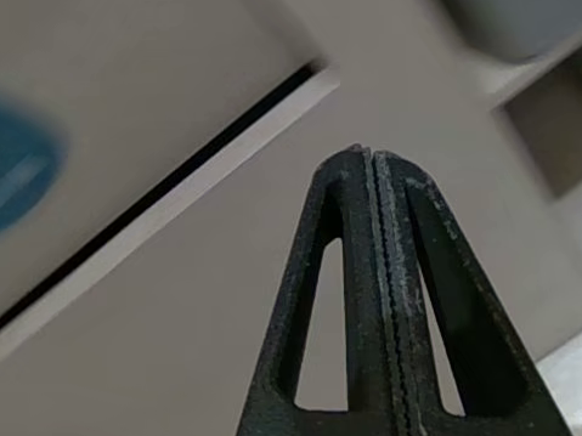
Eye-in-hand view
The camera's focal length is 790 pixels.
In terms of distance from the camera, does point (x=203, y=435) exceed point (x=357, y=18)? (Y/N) Y
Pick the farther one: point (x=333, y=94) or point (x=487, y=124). point (x=487, y=124)
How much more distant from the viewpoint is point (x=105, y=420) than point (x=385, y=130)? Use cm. 8.7
